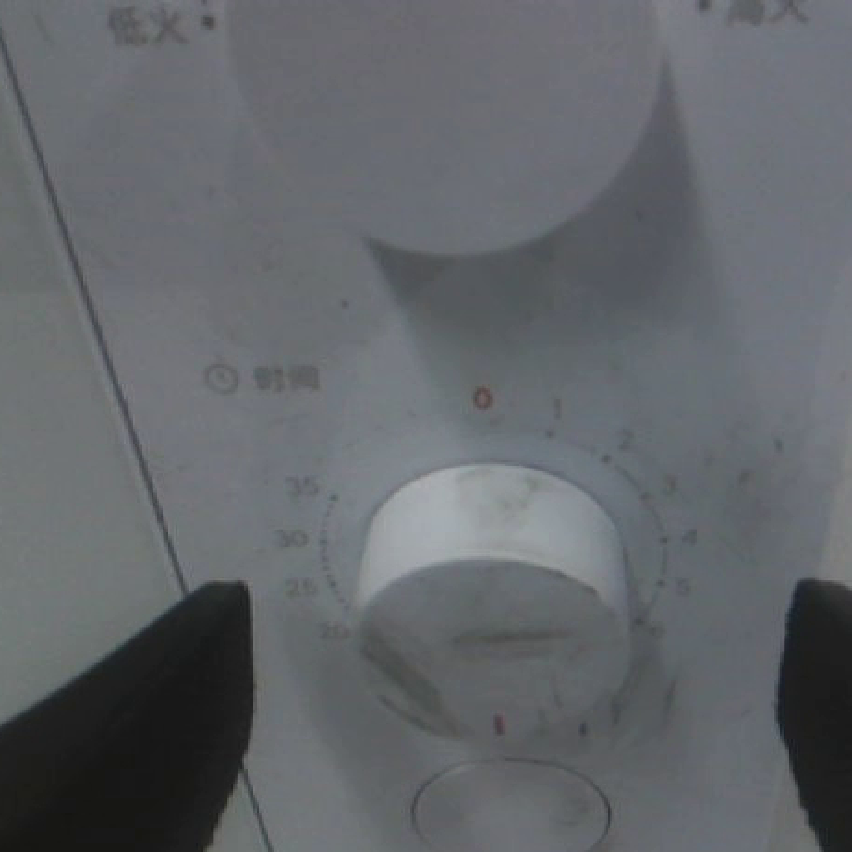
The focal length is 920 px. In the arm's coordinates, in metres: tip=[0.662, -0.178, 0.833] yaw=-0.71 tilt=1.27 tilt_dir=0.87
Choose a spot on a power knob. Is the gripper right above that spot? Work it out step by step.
Power knob: at (446, 109)
Going straight down, the gripper lands at: (520, 646)
Error right in the picture ≈ -0.006 m
Error up in the picture ≈ 0.007 m
Picture right, in the arm's axes = (cos(yaw), sin(yaw)) = (cos(-0.71), sin(-0.71)) = (0.758, -0.652)
Picture up, in the arm's axes = (-sin(yaw), cos(yaw)) = (0.652, 0.758)
Move = error right × picture right + error up × picture up = -0.006 × (0.758, -0.652) + 0.007 × (0.652, 0.758) = (0.000, 0.009) m
New position = tip + move = (0.662, -0.178) + (0.000, 0.009) = (0.662, -0.169) m
Distance to move = √(0.000² + 0.009²) = 0.009 m
Lined up (within 0.02 m)? 0.009 < 0.02, so yes
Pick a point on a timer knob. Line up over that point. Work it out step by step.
Timer knob: at (494, 562)
Going straight down, the gripper lands at: (520, 646)
Error right in the picture ≈ -0.003 m
Error up in the picture ≈ 0.002 m
Picture right, in the arm's axes = (cos(yaw), sin(yaw)) = (cos(-0.71), sin(-0.71)) = (0.758, -0.652)
Picture up, in the arm's axes = (-sin(yaw), cos(yaw)) = (0.652, 0.758)
Move = error right × picture right + error up × picture up = -0.003 × (0.758, -0.652) + 0.002 × (0.652, 0.758) = (-0.001, 0.003) m
New position = tip + move = (0.662, -0.178) + (-0.001, 0.003) = (0.661, -0.175) m
Distance to move = √((-0.001)² + 0.003²) = 0.003 m
Lined up before the move (within 0.02 m)? 0.003 < 0.02, so yes
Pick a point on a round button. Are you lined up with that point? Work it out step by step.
Round button: at (509, 812)
Going straight down, the gripper lands at: (520, 646)
Error right in the picture ≈ -0.002 m
Error up in the picture ≈ 0.011 m (measured in the arm's xy plane; from this camera angle, the point appears below the landing spot)
Picture right, in the arm's axes = (cos(yaw), sin(yaw)) = (cos(-0.71), sin(-0.71)) = (0.758, -0.652)
Picture up, in the arm's axes = (-sin(yaw), cos(yaw)) = (0.652, 0.758)
Move = error right × picture right + error up × picture up = -0.002 × (0.758, -0.652) + 0.011 × (0.652, 0.758) = (0.006, 0.010) m
New position = tip + move = (0.662, -0.178) + (0.006, 0.010) = (0.668, -0.168) m
Distance to move = √(0.006² + 0.010²) = 0.012 m
Lined up (within 0.02 m)? 0.012 < 0.02, so yes
